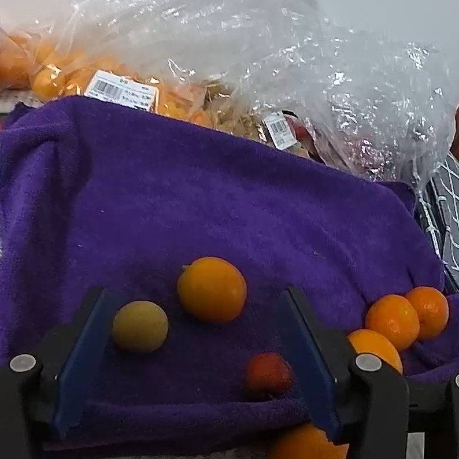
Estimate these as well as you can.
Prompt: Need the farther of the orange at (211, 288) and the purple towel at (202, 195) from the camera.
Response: purple towel

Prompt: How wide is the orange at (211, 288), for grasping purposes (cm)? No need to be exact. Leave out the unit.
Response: 3

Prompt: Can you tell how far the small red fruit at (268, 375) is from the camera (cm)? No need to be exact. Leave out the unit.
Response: 14

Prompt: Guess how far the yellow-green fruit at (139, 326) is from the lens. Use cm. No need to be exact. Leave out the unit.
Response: 14

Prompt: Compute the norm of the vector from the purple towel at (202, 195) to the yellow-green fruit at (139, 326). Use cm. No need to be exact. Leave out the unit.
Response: 13

